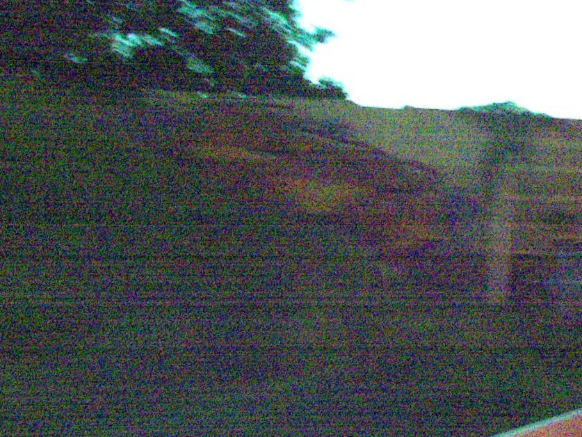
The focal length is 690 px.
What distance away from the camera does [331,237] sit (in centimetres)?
1054

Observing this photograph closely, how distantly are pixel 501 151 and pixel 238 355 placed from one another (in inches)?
322

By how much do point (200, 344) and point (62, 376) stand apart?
1143 mm

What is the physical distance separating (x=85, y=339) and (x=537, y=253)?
9301 mm

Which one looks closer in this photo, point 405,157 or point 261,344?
point 261,344

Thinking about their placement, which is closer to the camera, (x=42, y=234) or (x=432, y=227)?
(x=42, y=234)

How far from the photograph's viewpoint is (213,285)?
7073 mm

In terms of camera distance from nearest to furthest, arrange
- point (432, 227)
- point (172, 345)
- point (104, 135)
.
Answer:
point (172, 345)
point (104, 135)
point (432, 227)

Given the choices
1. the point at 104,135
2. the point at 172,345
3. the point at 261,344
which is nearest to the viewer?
the point at 172,345

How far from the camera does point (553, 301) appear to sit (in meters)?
12.4

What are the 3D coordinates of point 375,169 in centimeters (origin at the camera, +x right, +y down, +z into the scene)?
(149, -82, 1214)

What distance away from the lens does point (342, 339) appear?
692 centimetres

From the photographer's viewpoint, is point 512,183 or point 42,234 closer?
point 42,234

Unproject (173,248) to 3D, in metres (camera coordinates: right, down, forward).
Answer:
(-1.24, 0.31, 7.52)

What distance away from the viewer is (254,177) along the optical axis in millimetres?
11890

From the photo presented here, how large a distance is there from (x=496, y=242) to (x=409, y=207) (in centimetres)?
174

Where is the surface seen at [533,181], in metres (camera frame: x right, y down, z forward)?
(4.48, -0.66, 12.41)

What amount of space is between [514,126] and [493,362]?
5778 mm

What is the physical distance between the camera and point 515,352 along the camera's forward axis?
7990 mm

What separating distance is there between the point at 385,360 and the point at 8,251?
3.58m

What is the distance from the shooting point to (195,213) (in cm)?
881

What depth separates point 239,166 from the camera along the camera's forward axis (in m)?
11.9

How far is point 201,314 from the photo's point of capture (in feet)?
21.1
